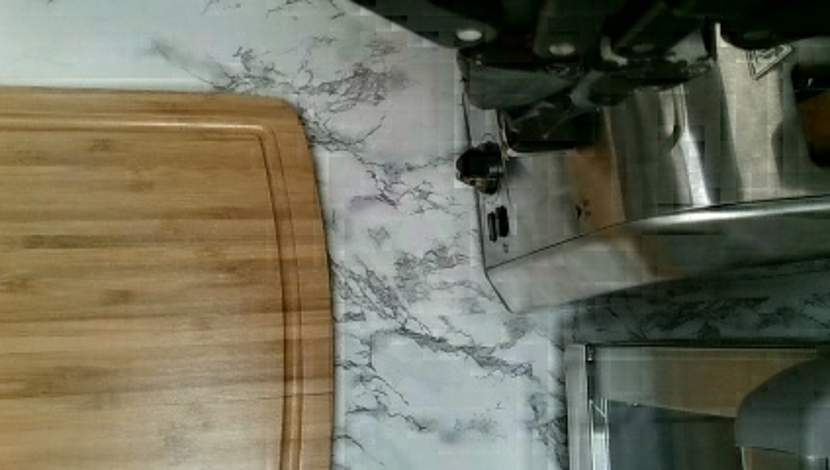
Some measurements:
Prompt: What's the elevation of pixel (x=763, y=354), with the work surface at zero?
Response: Its height is 160 millimetres.

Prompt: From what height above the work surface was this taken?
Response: The camera is at 355 millimetres.

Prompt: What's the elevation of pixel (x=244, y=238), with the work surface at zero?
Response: It's 18 millimetres up.

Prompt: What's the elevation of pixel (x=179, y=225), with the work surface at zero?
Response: It's 18 millimetres up.

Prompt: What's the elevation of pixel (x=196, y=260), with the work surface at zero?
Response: Its height is 18 millimetres.

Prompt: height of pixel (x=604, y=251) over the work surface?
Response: Its height is 144 millimetres.

